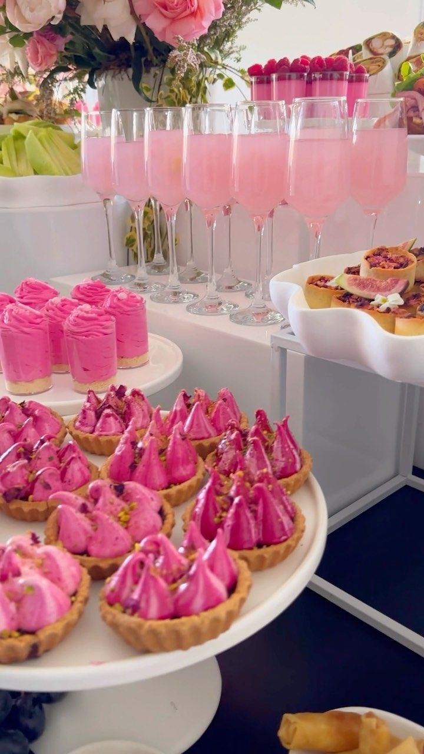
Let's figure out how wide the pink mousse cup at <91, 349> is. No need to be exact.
About 4 cm.
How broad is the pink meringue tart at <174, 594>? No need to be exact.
About 9 cm.
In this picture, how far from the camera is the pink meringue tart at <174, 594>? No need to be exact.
About 57 cm.
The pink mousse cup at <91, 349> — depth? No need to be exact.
About 83 cm.
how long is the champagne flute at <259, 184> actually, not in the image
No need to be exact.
About 18 cm.
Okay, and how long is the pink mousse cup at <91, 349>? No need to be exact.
About 7 cm.
